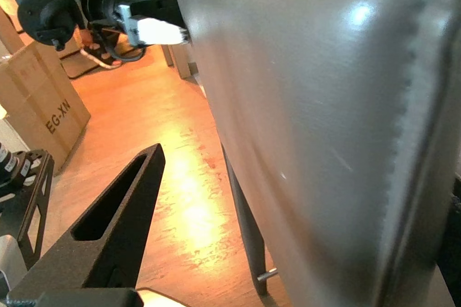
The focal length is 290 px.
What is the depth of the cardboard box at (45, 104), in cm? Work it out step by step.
Physical size ≈ 46.0 cm
Opposite edges: (8, 59), (78, 143)
Size in pixels = √((78 − 8)² + (143 − 59)²) = 109 px
Depth = focal length × physical size / size in pixels = 290 × 46.0 / 109 = 122.4 cm
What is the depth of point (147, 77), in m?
1.95
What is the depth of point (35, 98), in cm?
120.4
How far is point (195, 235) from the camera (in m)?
0.96
